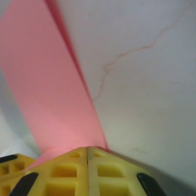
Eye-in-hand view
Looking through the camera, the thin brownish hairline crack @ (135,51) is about 0.06 m away.
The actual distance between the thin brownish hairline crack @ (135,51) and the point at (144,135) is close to 0.04 m.
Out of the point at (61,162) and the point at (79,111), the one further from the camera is the point at (79,111).
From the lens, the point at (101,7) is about 0.06 m away.
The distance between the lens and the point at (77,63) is 0.08 m.
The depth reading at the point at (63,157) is 0.08 m.
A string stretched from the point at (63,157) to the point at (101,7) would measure 0.07 m.
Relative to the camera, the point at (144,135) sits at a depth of 0.07 m.
